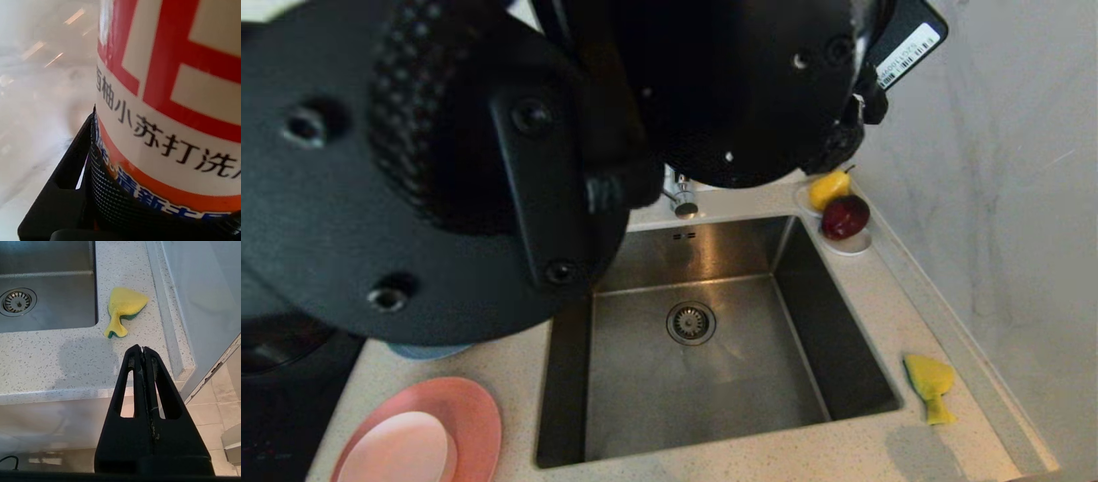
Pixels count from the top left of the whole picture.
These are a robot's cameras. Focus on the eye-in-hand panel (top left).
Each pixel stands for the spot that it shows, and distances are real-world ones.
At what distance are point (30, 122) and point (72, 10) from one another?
0.663 feet

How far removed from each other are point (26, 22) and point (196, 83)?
0.404 m

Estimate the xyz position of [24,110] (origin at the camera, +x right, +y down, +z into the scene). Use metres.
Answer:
(-0.164, -0.017, 0.425)

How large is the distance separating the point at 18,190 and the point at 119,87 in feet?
1.554

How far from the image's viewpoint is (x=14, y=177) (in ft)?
1.487

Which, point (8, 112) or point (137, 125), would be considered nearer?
point (137, 125)

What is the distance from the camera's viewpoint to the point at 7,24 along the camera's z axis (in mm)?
377

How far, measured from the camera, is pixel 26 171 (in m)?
0.461

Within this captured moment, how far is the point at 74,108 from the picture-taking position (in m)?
0.466

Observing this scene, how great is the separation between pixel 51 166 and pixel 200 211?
444 millimetres

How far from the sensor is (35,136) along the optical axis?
0.447m

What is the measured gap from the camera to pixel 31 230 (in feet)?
0.229

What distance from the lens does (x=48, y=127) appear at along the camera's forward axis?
45.3 cm

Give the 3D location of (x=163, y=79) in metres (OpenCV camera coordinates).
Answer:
(0.009, -0.008, 0.048)

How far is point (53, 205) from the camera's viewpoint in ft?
0.254

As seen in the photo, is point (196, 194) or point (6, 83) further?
point (6, 83)
